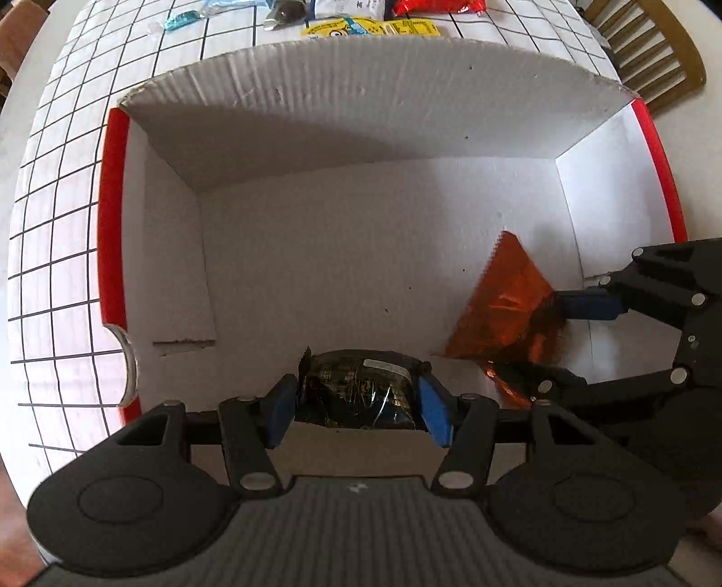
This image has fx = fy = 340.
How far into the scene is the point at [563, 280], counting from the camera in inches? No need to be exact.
Around 9 in.
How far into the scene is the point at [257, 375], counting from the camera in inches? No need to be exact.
Around 8 in.
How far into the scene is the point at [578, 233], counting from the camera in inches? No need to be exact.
Around 8 in.
